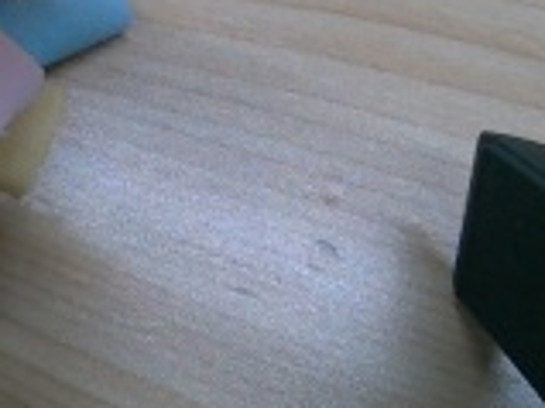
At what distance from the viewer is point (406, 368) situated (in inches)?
4.08

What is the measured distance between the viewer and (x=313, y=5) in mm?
127

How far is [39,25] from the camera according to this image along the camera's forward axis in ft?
0.346

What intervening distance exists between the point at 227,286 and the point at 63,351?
0.079 feet

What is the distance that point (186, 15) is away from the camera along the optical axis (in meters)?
0.122

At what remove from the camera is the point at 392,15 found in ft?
0.421

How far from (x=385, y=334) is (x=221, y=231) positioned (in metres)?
0.026

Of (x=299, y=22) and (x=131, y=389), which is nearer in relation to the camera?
(x=131, y=389)

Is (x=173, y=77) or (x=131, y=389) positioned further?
(x=173, y=77)

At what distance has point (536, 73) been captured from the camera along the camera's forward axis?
12.7 cm

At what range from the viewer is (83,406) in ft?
0.311

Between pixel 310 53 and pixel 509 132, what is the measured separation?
0.033 m

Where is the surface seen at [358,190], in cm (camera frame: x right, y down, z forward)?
(1.2, -0.2, 11.3)

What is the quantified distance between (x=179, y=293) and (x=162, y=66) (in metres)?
0.037

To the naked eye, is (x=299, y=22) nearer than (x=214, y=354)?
No

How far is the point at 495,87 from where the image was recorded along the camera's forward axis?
0.410ft

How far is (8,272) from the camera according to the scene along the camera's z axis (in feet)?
0.328

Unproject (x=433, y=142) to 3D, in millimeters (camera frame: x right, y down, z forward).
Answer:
(24, -10, 119)

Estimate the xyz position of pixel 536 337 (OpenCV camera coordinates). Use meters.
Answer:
(0.027, 0.014, 0.083)

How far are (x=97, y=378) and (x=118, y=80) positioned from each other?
0.046 meters
